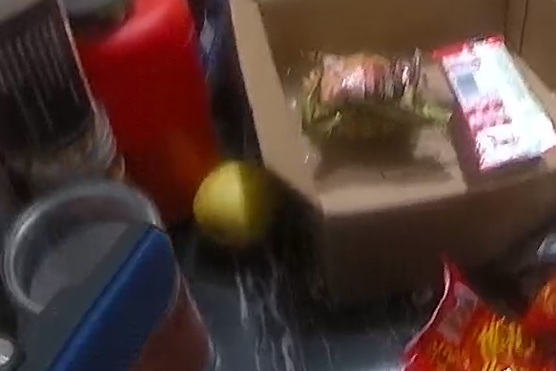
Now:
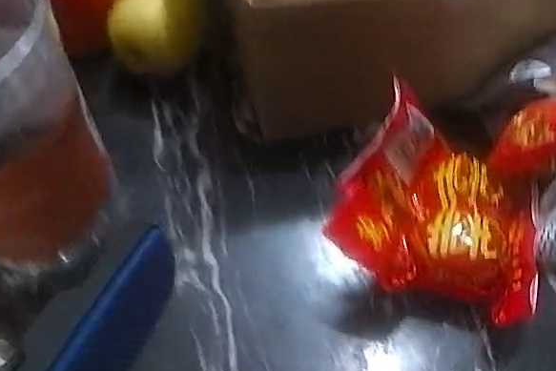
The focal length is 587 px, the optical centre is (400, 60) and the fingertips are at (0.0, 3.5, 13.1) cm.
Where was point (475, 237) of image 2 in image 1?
out of view
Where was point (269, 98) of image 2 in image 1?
[337, 274]
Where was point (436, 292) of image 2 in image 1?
out of view
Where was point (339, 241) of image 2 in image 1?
out of view
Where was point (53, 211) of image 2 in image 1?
out of view
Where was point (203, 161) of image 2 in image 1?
[283, 323]
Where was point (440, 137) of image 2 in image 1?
[482, 305]
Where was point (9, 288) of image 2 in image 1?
out of view
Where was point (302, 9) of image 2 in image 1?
[365, 214]
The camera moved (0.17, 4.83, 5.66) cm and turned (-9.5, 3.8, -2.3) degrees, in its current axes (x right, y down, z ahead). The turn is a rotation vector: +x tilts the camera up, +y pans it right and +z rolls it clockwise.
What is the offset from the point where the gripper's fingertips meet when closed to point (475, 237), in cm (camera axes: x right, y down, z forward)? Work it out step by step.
Match in image 1: out of view, so can't triangulate
Depth ≈ 21.9 cm
Right of the camera ≈ 2.9 cm
Down from the camera ≈ 6.9 cm
From the fingertips = (right, down, depth) - fingertips = (2.9, 6.9, 21.9) - (0.0, 3.5, 13.1) = (2.9, 3.4, 8.8) cm
Between the fingers? no
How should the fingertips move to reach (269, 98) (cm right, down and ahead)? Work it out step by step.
Match in image 1: (337, 274)
Lens distortion: too large to triangulate
Depth ≈ 26.5 cm
Right of the camera = (x - centre x) · depth / focal length = (269 - 400) · 26.5 / 587 = -5.9 cm
Down from the camera = (y - centre y) · depth / focal length = (98 - 60) · 26.5 / 587 = 1.7 cm
From the fingertips = (right, down, depth) - fingertips = (-5.9, 1.7, 26.5) - (0.0, 3.5, 13.1) = (-5.9, -1.8, 13.4) cm
Between the fingers? no
